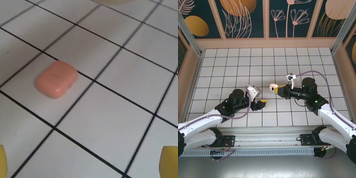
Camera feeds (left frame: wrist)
Prompt: From this photo, how wide is the coral-pink earbud @ <56, 78>?
Response: Something like 5.7cm.

Prompt: How far is the coral-pink earbud @ <56, 78> from me, looking through this camera?
Response: About 31.9cm from the camera.

